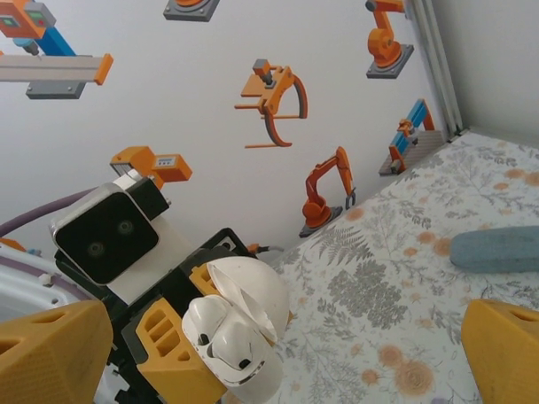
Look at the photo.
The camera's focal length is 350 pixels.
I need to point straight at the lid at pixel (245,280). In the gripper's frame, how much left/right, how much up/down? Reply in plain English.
The alignment correction needed for the lid at pixel (245,280) in the gripper frame is 0.018 metres left and 0.033 metres down.
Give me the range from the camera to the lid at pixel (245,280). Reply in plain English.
The lid at pixel (245,280) has a depth from the camera of 0.156 metres.
